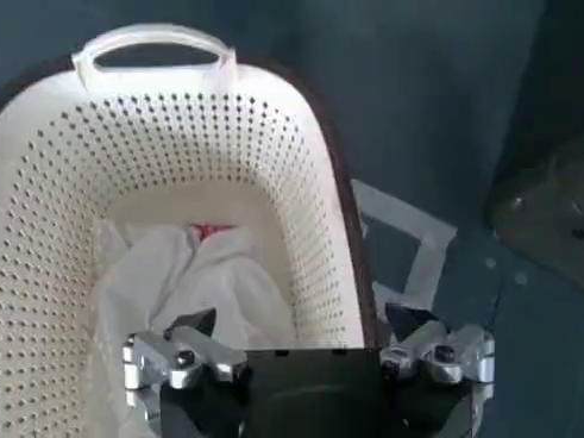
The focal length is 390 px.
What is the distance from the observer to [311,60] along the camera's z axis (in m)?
0.665

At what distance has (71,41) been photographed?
0.625m

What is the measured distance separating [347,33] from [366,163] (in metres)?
0.254

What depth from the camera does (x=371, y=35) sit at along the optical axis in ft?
2.291

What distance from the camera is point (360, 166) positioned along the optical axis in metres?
0.608

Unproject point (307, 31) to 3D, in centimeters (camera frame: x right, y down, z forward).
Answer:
(2.6, -32.5, 68.5)

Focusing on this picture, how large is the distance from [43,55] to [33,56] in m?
0.014

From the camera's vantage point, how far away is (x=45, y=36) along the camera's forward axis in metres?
0.623

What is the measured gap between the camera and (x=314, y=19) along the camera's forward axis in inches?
27.36

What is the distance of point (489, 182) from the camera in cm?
62.3

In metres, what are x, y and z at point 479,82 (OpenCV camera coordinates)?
(0.328, -0.238, 0.689)

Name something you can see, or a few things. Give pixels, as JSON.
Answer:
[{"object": "white laundry basket", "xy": [25, 239]}]

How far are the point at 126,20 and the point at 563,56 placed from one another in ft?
2.564

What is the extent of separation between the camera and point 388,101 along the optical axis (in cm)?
65.4

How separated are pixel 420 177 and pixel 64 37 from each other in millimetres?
609
